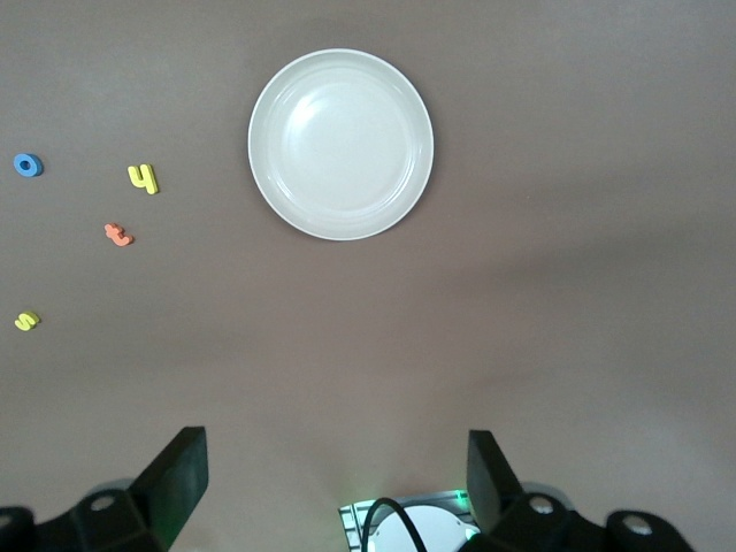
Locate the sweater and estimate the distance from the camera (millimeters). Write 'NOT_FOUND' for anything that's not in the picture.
NOT_FOUND

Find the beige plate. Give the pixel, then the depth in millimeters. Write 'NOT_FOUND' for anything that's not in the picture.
[342, 144], 492mm

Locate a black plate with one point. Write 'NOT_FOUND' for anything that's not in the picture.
NOT_FOUND

